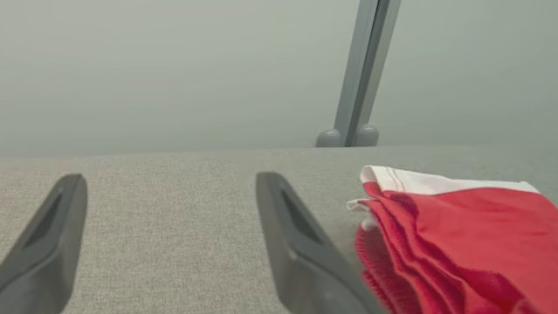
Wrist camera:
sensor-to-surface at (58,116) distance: 64.0 cm
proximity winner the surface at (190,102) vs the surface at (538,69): the surface at (190,102)
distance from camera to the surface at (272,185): 10.1 cm
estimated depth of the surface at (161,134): 70.4 cm
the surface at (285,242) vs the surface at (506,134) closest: the surface at (285,242)
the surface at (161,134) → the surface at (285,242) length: 65.2 cm
